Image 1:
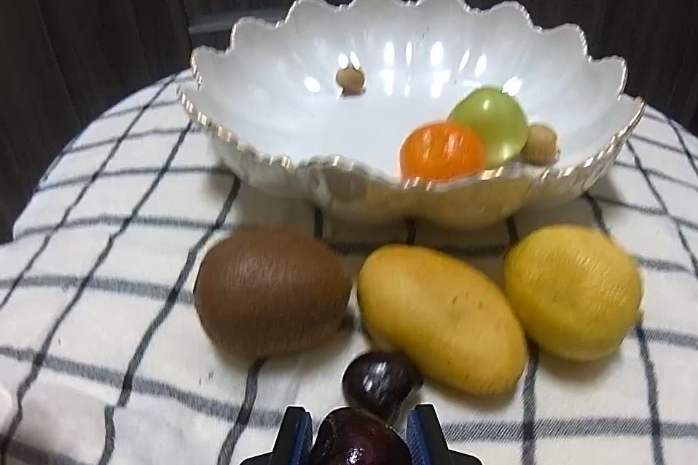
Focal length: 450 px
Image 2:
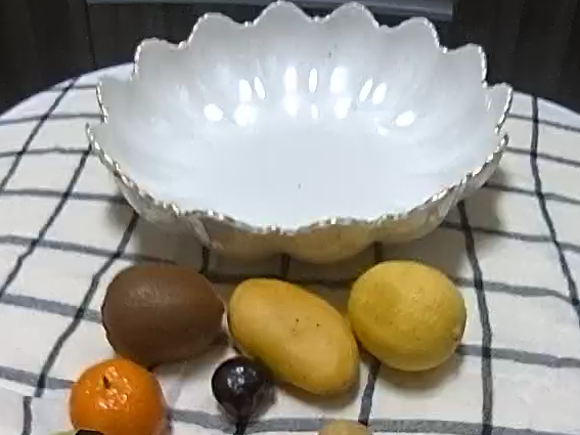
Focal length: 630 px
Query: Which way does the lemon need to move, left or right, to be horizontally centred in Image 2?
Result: Left
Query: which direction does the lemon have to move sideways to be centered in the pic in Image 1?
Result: Left
